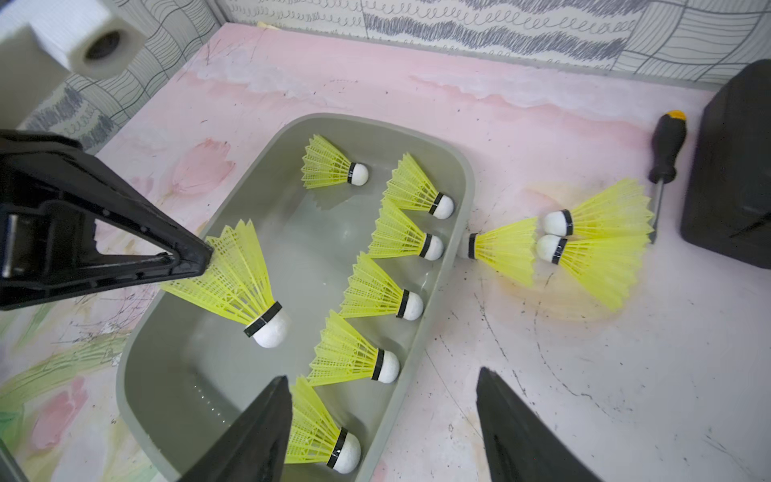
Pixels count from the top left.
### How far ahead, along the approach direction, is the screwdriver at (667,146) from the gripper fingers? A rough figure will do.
Around 240 millimetres to go.

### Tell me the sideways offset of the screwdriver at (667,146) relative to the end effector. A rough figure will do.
Around 307 millimetres right.

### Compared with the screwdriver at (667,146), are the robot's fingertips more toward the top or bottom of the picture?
The robot's fingertips are nearer the bottom of the picture than the screwdriver at (667,146).

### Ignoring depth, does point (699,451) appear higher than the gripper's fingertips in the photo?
No.

